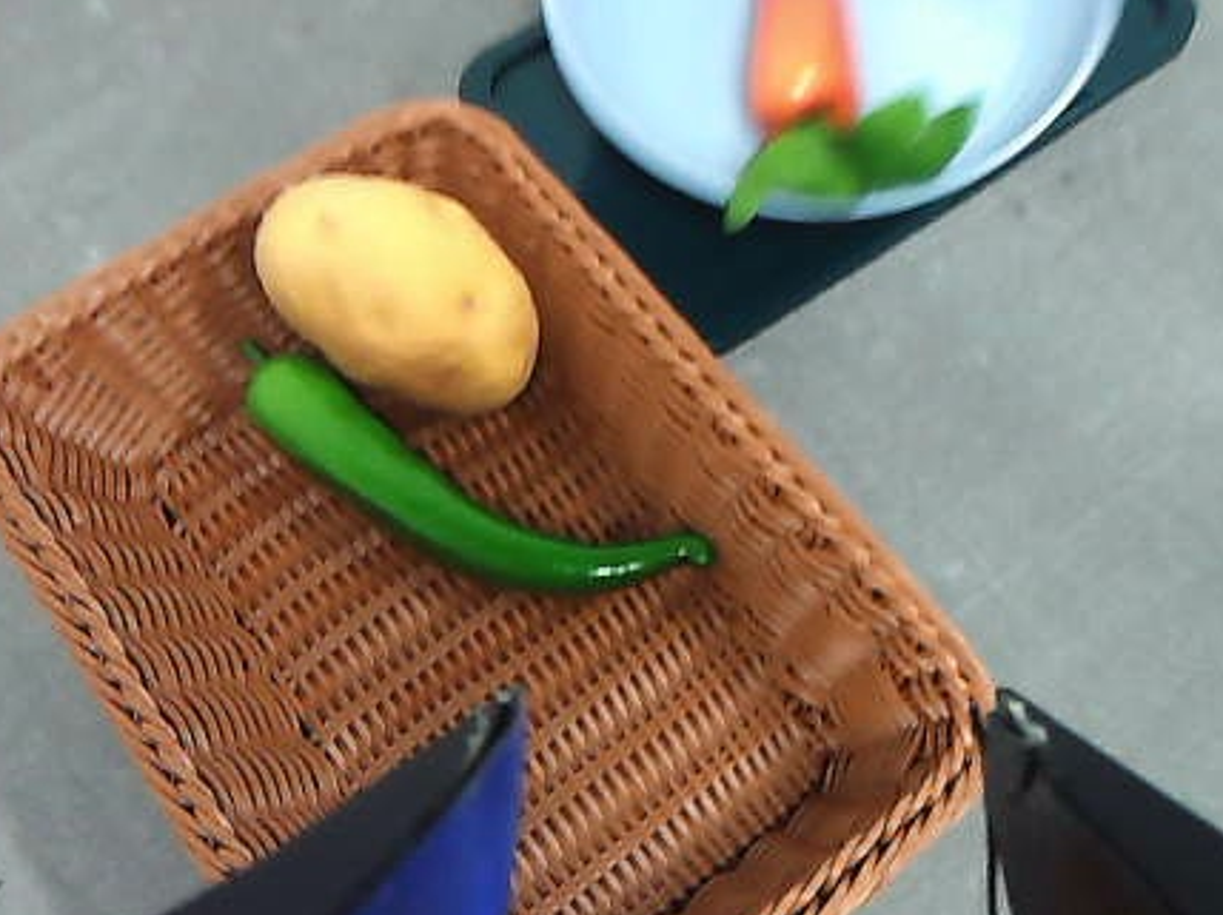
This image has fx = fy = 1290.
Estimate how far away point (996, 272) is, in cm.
48.4
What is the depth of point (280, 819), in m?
0.36
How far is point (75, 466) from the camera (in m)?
0.41
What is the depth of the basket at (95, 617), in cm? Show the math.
Actual span ≈ 19.7 cm
Opposite edges: (181, 833), (725, 368)
Span in the image = √((725 - 181)² + (833 - 368)²) = 716 px
Distance = focal length · actual span / span in the image = 1290 · 19.7 / 716 = 35.5 cm
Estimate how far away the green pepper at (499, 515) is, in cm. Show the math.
Actual span ≈ 13.9 cm
Opposite edges: (248, 403), (641, 579)
Span in the image = √((641 - 248)² + (579 - 403)²) = 431 px
Distance = focal length · actual span / span in the image = 1290 · 13.9 / 431 = 41.6 cm
